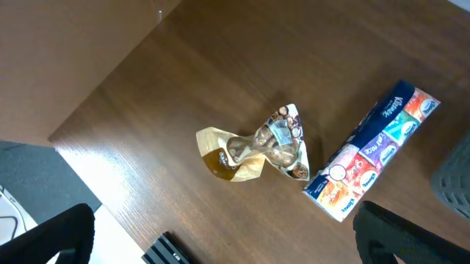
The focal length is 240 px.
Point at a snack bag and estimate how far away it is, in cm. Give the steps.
Location: (236, 154)
Endpoints: (209, 168), (303, 141)
Apparent size = sqrt((303 - 209)^2 + (168 - 141)^2) = 98 px
Actual size: about 18.1 cm
Distance = focal length * actual size / apparent size = 240 * 18.1 / 98 = 44.3 cm
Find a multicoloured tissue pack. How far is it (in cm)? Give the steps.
Location: (340, 183)
Endpoints: (321, 207), (420, 90)
Apparent size = sqrt((420 - 321)^2 + (207 - 90)^2) = 153 px
Actual size: about 26.6 cm
Distance = focal length * actual size / apparent size = 240 * 26.6 / 153 = 41.7 cm
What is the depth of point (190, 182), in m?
0.490
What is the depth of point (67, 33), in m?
0.431
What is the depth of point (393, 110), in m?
0.406
